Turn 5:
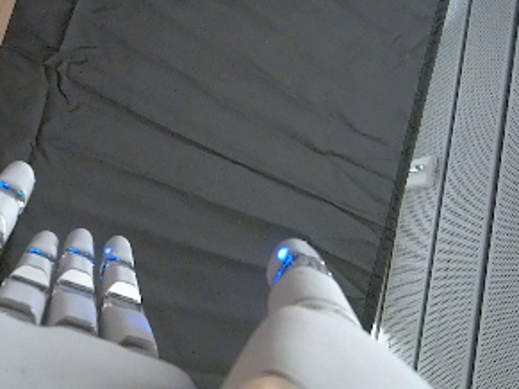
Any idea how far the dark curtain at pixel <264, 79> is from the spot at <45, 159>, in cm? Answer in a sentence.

The distance from the dark curtain at pixel <264, 79> to the spot at <45, 159> is 46.3 centimetres.

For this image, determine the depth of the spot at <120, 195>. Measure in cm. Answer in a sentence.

The spot at <120, 195> lies at roughly 63.2 centimetres from the camera.

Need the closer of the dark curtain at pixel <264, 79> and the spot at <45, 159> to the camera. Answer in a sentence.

Of the dark curtain at pixel <264, 79> and the spot at <45, 159>, the one in front from the camera's view is the spot at <45, 159>.

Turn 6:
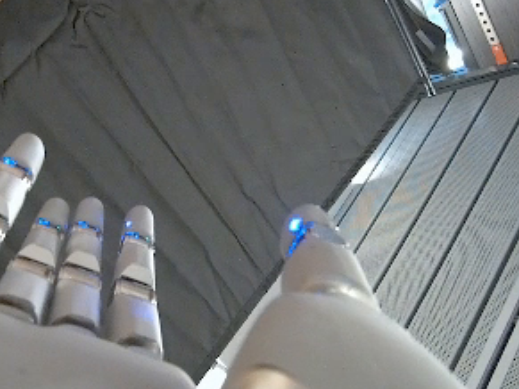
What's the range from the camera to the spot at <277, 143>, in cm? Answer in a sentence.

From the lens, the spot at <277, 143> is about 109.6 centimetres away.

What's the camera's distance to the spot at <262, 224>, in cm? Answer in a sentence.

The spot at <262, 224> is at a depth of 108.0 centimetres.

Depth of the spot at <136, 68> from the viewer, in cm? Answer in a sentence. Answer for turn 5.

The range from the camera to the spot at <136, 68> is 67.7 centimetres.

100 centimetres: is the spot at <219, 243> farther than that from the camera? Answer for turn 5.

No

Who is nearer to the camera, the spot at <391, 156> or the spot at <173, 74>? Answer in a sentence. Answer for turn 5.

Comparing the spot at <391, 156> with the spot at <173, 74>, the nearer to the camera is the spot at <173, 74>.

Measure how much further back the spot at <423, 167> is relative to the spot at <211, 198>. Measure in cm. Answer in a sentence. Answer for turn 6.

From the viewpoint, the spot at <423, 167> is farther than the spot at <211, 198> by approximately 137.3 centimetres.

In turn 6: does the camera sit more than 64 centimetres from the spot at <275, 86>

Yes

